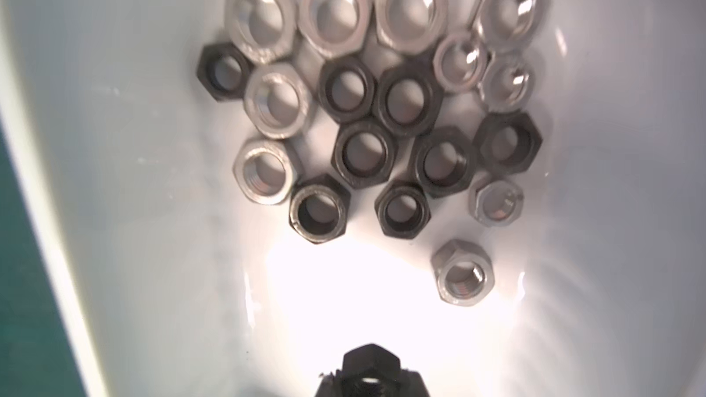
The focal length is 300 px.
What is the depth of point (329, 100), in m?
0.110
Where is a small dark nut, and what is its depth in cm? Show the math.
Location: (398, 227)
Opposite edges: (394, 180), (411, 238)
Size in the image = √((411 − 394)² + (238 − 180)²) = 60 px
True size ≈ 2.4 cm
Distance = focal length × true size / size in the image = 300 × 2.4 / 60 = 12.0 cm
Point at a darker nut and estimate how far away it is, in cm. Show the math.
Location: (506, 159)
Opposite edges: (476, 148), (541, 136)
Size in the image = √((541 − 476)² + (148 − 136)²) = 66 px
True size ≈ 2.5 cm
Distance = focal length × true size / size in the image = 300 × 2.5 / 66 = 11.4 cm
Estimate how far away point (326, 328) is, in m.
0.149
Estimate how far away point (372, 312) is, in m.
0.145
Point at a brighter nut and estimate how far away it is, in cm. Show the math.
Location: (462, 265)
Opposite edges: (455, 239), (471, 305)
Size in the image = √((471 − 455)² + (305 − 239)²) = 68 px
True size ≈ 2.9 cm
Distance = focal length × true size / size in the image = 300 × 2.9 / 68 = 12.8 cm
